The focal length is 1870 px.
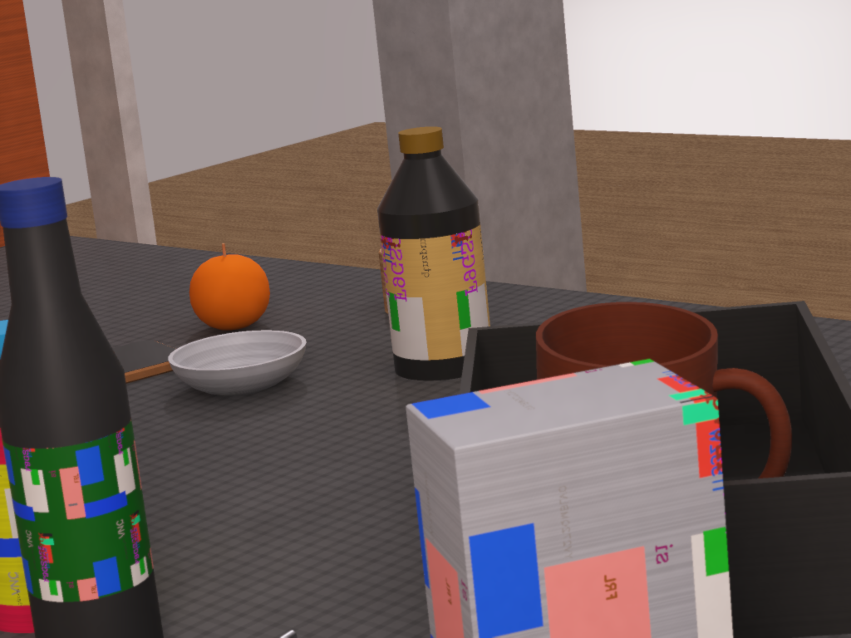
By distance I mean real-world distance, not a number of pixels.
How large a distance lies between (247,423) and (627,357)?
1.217ft

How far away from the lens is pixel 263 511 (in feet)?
3.52

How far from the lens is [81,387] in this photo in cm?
84.4

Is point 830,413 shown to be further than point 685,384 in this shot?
Yes

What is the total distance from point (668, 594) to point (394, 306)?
61.6 centimetres

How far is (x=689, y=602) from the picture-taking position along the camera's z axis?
70.0 cm

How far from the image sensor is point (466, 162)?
3626 mm

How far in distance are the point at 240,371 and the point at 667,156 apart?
492.9 centimetres

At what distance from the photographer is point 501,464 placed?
2.181 ft

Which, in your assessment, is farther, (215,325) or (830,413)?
(215,325)

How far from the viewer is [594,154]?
6259 millimetres

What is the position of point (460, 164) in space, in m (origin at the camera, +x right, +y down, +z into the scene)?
(0.068, -0.300, 3.625)

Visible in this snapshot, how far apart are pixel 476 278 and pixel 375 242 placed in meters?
3.98

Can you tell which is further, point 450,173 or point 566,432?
point 450,173

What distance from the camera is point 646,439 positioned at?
680 mm

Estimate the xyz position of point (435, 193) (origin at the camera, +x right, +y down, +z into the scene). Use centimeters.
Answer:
(0.6, -8.5, 126.4)

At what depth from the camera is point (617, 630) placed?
0.69 meters

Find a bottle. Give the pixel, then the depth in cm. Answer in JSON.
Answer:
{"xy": [431, 260], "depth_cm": 126.7}
